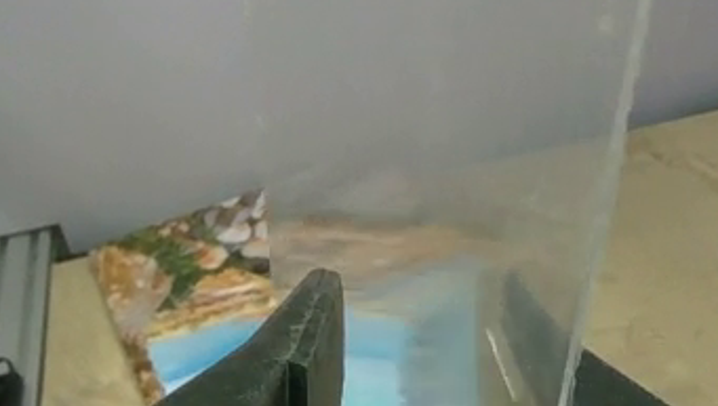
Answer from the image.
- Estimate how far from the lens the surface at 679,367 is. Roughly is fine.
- Approx. 27in.
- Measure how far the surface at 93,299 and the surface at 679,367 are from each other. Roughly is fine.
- Approx. 20in.
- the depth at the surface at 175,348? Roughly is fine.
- Approx. 30in.
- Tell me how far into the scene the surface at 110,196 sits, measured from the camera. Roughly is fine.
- Approx. 36in.
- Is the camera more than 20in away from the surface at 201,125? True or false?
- True.
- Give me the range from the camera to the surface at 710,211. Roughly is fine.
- Approx. 32in.
